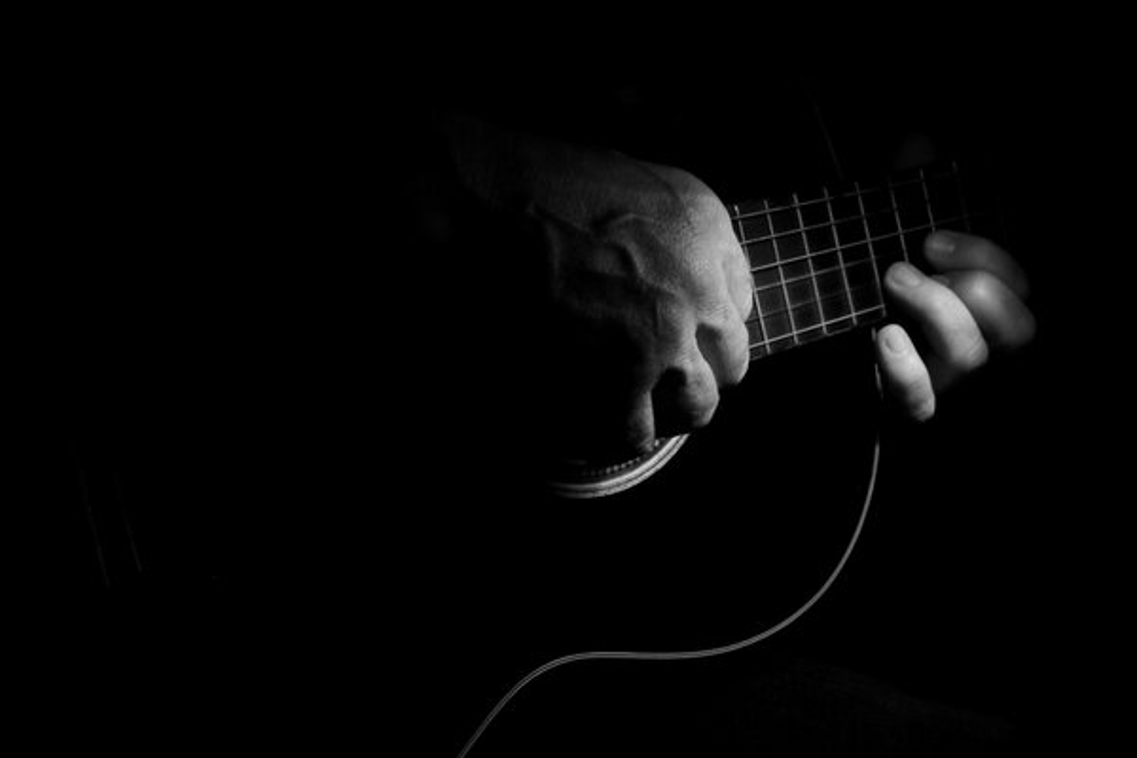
1. Where along the depth axis is the fretboard located at (842,251), counting from the camera, in centimeters?
31.8 cm.
2. Would a 10 cm slot accommodate the fretboard located at (842,251) widthwise? (yes/no)
Yes.
